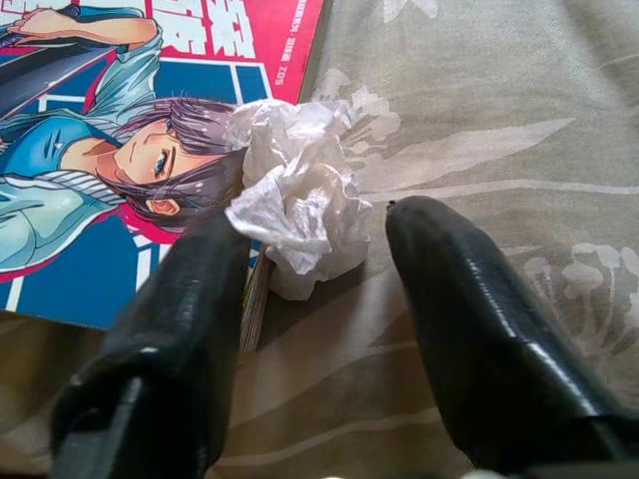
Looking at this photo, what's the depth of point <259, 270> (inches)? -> 4.1 inches.
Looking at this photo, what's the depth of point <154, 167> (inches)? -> 4.9 inches.
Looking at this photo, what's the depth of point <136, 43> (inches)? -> 5.9 inches.
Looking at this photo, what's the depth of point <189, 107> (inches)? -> 5.3 inches.
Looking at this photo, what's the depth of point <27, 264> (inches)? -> 4.5 inches.
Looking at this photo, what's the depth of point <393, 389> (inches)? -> 4.5 inches.
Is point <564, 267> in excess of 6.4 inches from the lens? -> No.
